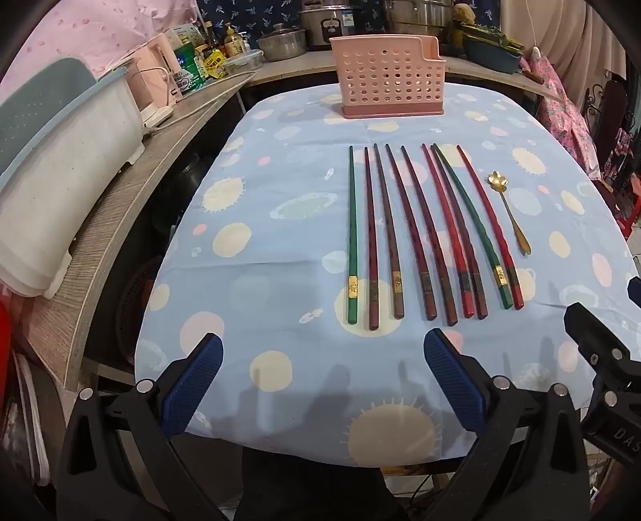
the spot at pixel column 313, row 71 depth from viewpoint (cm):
53.2
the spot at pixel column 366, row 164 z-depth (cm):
28.5
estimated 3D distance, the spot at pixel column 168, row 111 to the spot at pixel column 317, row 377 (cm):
63.2
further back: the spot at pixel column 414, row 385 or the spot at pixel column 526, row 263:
spot at pixel column 526, row 263
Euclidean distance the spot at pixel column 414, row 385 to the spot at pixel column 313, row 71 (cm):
72.0
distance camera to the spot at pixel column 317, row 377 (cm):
16.7
